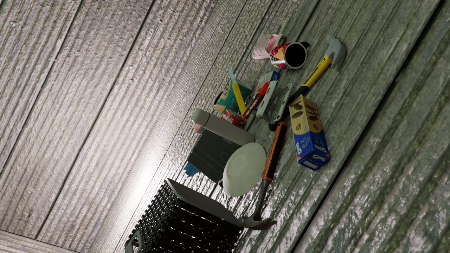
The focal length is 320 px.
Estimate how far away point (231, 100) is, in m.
1.263
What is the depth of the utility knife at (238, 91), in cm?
124.0
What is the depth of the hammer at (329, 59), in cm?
93.6
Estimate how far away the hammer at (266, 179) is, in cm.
88.5
